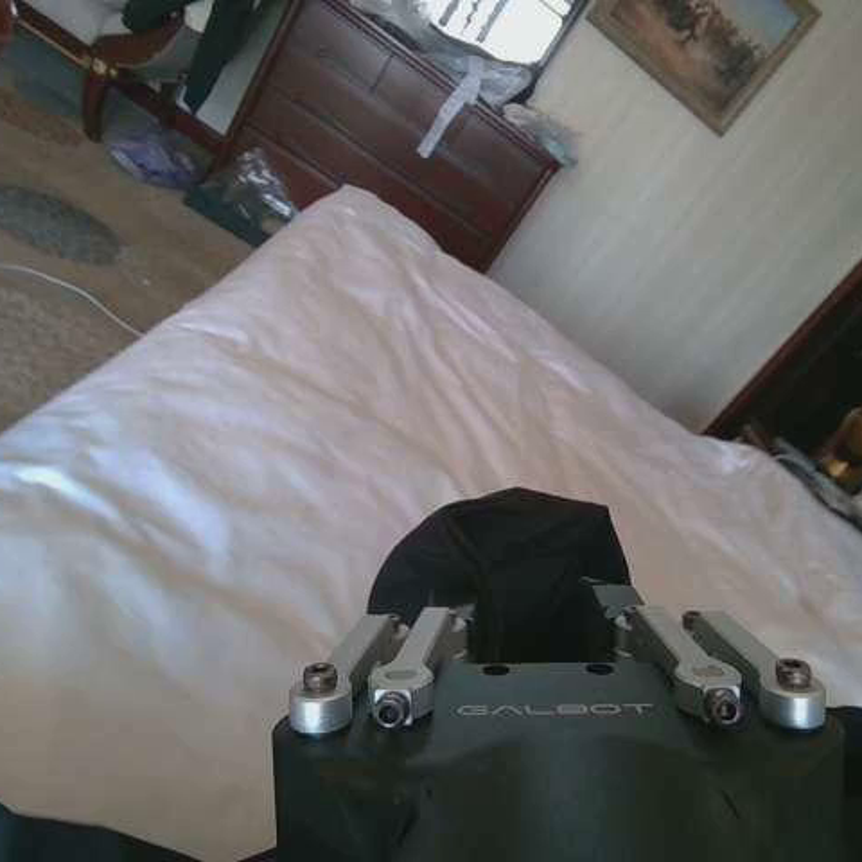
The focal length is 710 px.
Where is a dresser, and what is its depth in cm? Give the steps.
Pixel: (390, 148)
Edges: (273, 65), (507, 240)
Size in the image = √((507 − 273)² + (240 − 65)²) = 292 px
Real size ≈ 111.5 cm
Depth = focal length × real size ÷ size in the image = 710 × 111.5 ÷ 292 = 271.1 cm
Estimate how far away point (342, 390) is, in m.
0.756
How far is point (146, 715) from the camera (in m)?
0.362
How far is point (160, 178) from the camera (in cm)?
254.8
